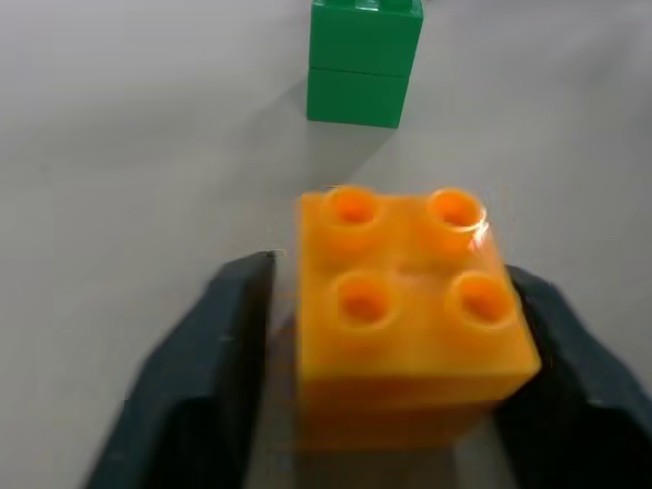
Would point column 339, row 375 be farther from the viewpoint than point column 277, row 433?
no
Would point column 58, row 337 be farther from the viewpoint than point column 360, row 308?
yes
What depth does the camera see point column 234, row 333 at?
~6.9 centimeters
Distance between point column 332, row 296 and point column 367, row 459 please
~3.6 centimeters
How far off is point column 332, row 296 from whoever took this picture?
~6.4 centimeters
